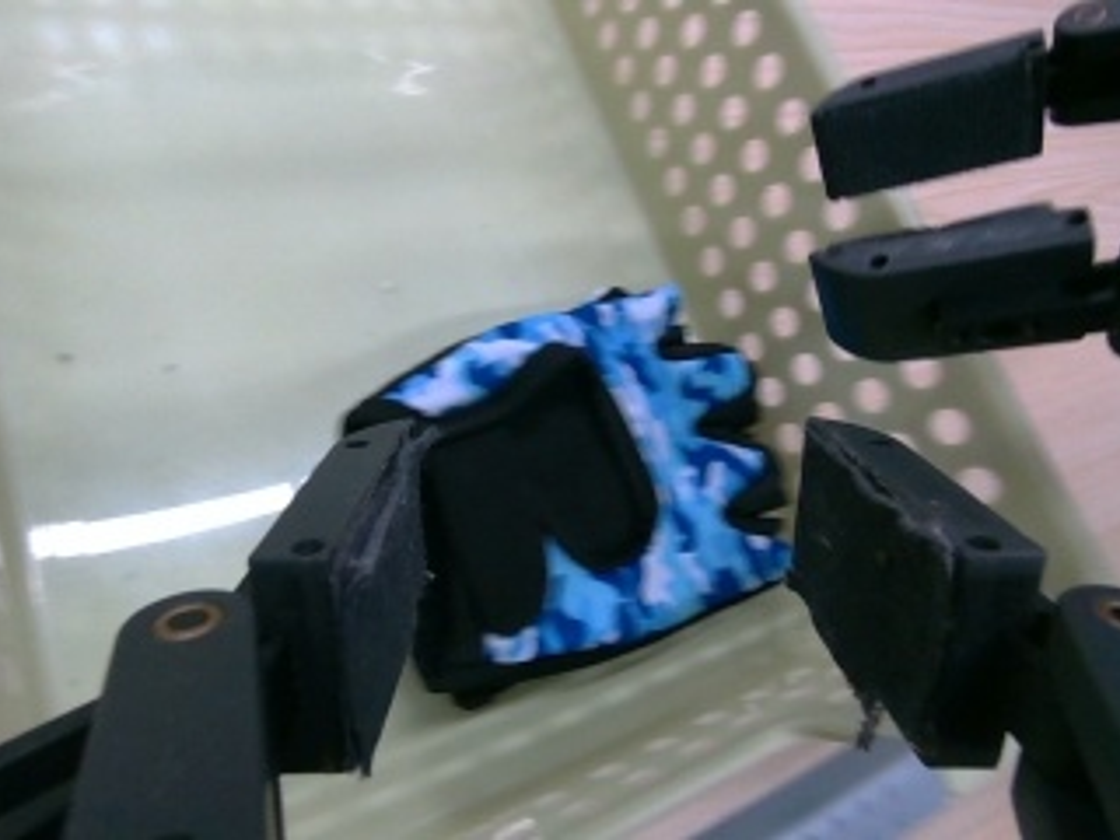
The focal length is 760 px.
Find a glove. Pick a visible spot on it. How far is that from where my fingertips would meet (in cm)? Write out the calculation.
Where the fingertips would meet: at (618, 470), depth ~ 11.4 cm
Glove: at (600, 481), depth ~ 18.9 cm
Ahead = object depth - fingertip depth = 18.9 - 11.4 = 7.5 cm
Right of the fingertips ~ 0.2 cm
Down from the fingertips ~ 0.8 cm
Distance = sqrt(ahead**2 + right**2 + down**2) = sqrt(7.5**2 + 0.2**2 + 0.8**2) = 7.5 cm
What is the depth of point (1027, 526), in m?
0.17
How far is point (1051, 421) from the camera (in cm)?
30.5
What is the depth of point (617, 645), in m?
0.18
